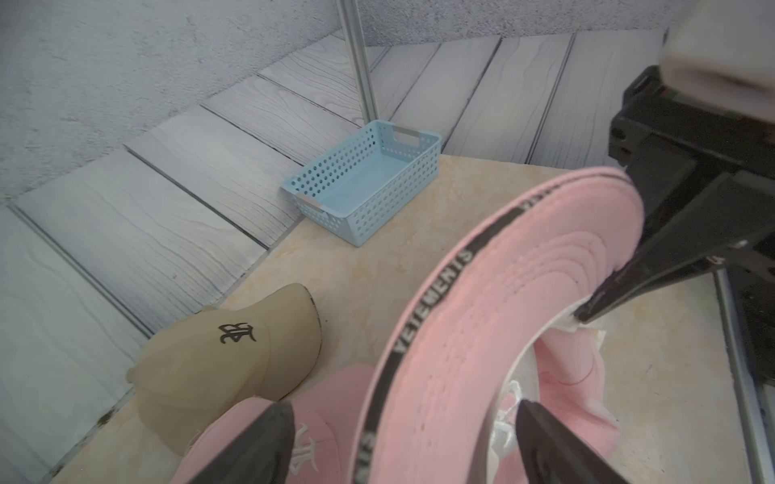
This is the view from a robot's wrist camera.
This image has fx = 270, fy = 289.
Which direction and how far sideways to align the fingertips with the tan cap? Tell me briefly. Roughly 0.209m to the left.
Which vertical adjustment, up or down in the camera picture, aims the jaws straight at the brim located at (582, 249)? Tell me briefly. Up, in the image.
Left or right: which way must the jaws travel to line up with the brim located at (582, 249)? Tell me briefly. Looks like right.
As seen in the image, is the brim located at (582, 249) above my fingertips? Yes.
